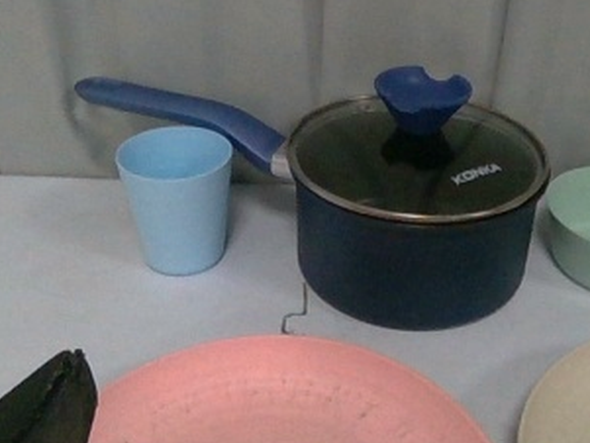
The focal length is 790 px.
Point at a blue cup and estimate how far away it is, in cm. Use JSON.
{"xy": [161, 153], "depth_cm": 54.9}
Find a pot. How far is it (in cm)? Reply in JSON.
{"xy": [418, 236], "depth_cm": 45.5}
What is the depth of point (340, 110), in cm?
56.0
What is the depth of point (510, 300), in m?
0.529
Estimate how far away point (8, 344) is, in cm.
48.6
